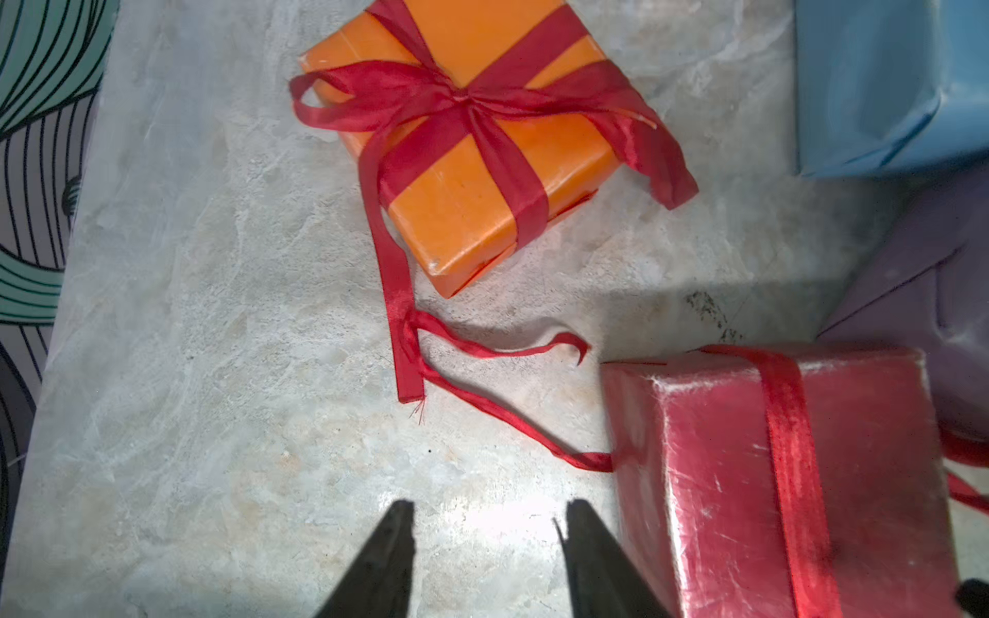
If the goal is alignment with the red ribbon at (399, 93), is the correct sideways move for the gripper right or left? Left.
Is the gripper positioned right of where the glossy red gift box at (702, 531) is? (Y/N) N.
To place the glossy red gift box at (702, 531) at the orange gift box at (451, 215), which direction across the image would it travel, left or right? Left.
